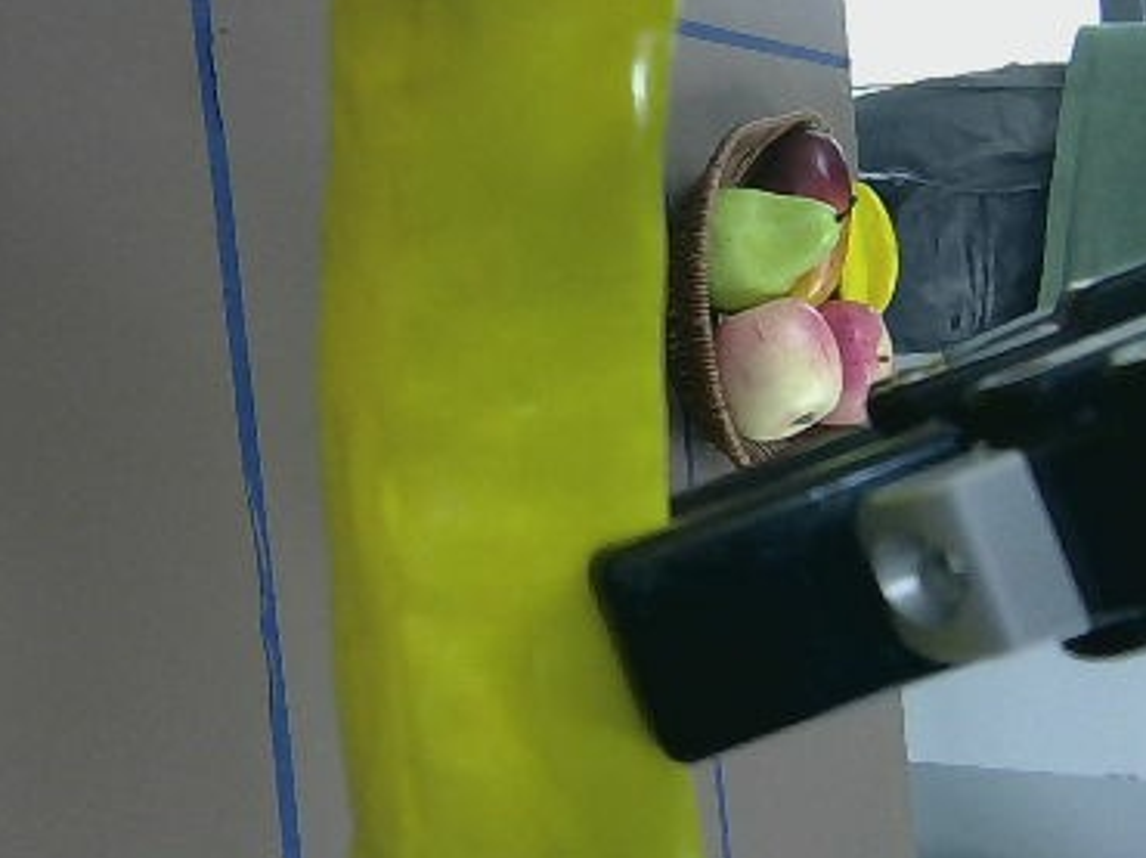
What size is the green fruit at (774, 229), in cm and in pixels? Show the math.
Real span ≈ 5.9 cm
Endpoints: (774, 193), (774, 295)
Apparent span = 295 − 193 = 102 px
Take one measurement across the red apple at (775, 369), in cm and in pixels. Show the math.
Real span ≈ 6.9 cm
Endpoints: (725, 386), (837, 349)
Apparent span = √((837 − 725)² + (386 − 349)²) = 118 px
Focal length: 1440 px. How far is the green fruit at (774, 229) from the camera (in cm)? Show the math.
Depth = focal length × real span / apparent span = 1440 × 5.9 / 102 = 83.3 cm
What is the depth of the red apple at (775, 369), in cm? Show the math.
Depth = focal length × real span / apparent span = 1440 × 6.9 / 118 = 84.2 cm
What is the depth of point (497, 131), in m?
0.133
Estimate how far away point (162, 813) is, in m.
0.486
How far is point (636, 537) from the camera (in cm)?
14.4
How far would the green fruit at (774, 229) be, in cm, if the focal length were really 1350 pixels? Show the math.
Depth = focal length × real span / apparent span = 1350 × 5.9 / 102 = 78.1 cm
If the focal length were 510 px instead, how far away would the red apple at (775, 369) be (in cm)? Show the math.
Depth = focal length × real span / apparent span = 510 × 6.9 / 118 = 29.8 cm
